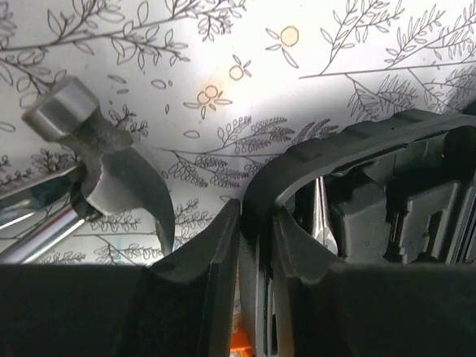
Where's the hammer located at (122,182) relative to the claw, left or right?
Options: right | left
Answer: left
